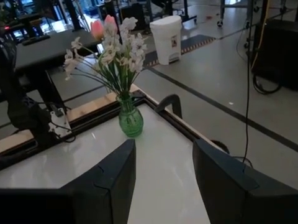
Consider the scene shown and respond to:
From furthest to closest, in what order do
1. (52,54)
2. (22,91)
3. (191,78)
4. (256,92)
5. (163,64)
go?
1. (163,64)
2. (191,78)
3. (256,92)
4. (52,54)
5. (22,91)

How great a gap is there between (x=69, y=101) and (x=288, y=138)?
2.47 metres

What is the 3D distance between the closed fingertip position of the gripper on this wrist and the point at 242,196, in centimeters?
5.3

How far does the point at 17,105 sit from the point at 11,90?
0.04m

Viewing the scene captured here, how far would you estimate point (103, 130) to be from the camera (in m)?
0.68

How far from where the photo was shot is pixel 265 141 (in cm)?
164.9

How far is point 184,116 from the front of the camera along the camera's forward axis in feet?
6.83

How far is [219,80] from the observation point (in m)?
2.55

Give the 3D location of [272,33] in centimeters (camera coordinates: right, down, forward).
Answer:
(126.7, -80.2, 207.6)

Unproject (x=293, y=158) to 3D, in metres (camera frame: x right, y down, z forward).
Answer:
(1.061, 0.340, 1.480)

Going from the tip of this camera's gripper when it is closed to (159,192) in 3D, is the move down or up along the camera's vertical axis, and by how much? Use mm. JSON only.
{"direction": "down", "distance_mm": 164}

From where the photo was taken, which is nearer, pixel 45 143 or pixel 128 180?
pixel 128 180

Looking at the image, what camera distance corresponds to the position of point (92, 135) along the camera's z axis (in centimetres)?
66.6

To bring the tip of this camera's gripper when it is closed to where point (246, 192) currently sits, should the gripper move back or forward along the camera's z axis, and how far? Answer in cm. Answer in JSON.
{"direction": "back", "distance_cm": 5.2}

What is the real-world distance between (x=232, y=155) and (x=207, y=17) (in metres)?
4.44

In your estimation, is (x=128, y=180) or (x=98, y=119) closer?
(x=128, y=180)

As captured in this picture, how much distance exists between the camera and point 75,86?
3.06 metres

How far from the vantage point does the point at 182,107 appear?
7.222ft

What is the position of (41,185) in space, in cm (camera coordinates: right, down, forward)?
(-28.6, 19.5, 53.1)

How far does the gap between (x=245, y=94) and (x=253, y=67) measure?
1.550ft

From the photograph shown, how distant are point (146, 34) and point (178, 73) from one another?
218.9 centimetres

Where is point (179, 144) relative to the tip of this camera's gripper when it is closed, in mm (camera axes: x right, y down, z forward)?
(77, 72, 460)

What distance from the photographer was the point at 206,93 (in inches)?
92.80

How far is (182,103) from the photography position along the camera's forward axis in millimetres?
2282

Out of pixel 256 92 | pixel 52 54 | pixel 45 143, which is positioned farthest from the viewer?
pixel 256 92

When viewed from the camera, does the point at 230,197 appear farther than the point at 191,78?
No

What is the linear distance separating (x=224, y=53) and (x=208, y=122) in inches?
67.92
